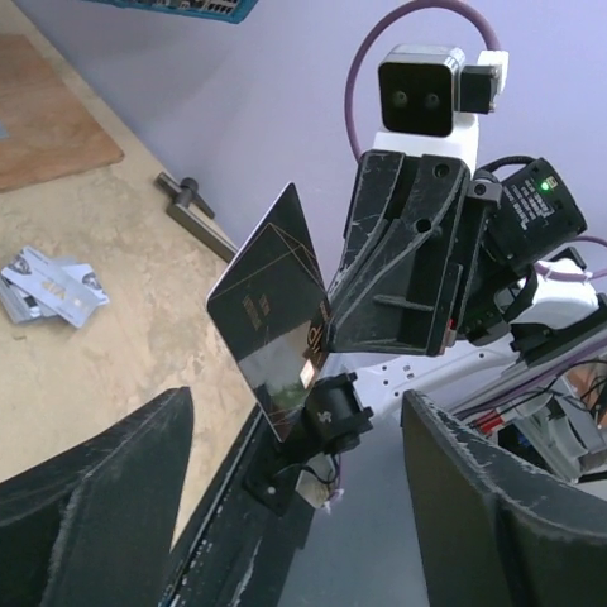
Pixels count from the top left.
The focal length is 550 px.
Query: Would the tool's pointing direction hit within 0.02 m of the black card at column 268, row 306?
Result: yes
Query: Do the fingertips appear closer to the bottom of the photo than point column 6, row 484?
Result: No.
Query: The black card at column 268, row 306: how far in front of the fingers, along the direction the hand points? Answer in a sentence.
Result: Projected onto the approach axis, the distance from the fingertips to the black card at column 268, row 306 comes to 1.3 in.
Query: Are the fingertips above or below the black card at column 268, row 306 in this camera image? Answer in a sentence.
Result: In the camera image, the fingertips are below the black card at column 268, row 306.
